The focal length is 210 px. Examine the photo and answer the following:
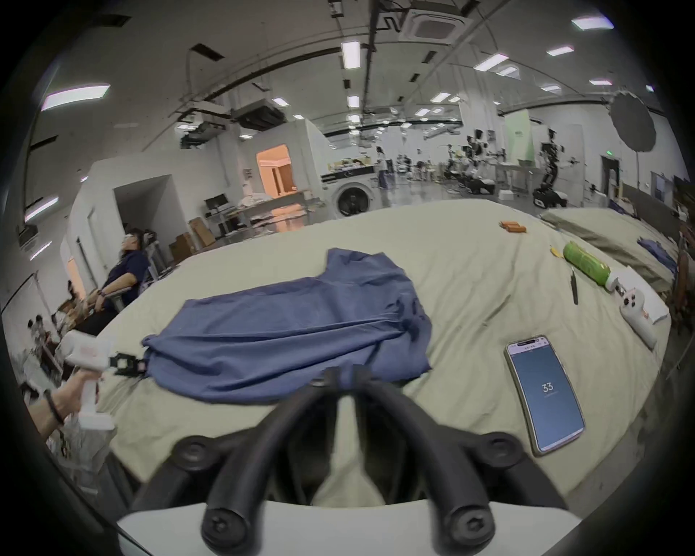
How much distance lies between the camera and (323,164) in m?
6.877

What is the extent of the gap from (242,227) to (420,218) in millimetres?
6331

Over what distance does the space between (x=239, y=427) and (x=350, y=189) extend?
7.238ft

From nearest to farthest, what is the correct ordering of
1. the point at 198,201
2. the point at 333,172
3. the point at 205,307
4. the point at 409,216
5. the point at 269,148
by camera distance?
1. the point at 205,307
2. the point at 409,216
3. the point at 333,172
4. the point at 198,201
5. the point at 269,148

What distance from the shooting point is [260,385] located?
0.242m

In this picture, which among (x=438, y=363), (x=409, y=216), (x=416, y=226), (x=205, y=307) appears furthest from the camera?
(x=409, y=216)

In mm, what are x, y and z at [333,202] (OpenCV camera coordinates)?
(-149, -820, 2123)

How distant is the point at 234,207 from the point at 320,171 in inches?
124.20

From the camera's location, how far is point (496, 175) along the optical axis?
390.2cm

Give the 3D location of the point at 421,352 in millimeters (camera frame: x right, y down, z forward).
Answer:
(91, 92, 236)

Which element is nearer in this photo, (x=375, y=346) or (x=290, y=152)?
(x=375, y=346)

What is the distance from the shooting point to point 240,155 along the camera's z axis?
5.522 metres

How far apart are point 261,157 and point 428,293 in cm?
796.5

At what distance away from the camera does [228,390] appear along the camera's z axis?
0.248 m

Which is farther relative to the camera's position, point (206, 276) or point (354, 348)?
point (206, 276)

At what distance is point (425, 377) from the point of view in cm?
21.9

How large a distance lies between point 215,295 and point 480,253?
743mm

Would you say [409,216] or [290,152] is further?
[290,152]

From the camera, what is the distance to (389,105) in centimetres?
612.3

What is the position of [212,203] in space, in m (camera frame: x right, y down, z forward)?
(-3.964, -2.209, 4.949)

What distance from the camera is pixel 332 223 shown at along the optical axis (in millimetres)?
986

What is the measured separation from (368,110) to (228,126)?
5.254 m

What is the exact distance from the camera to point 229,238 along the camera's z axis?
5.074 meters
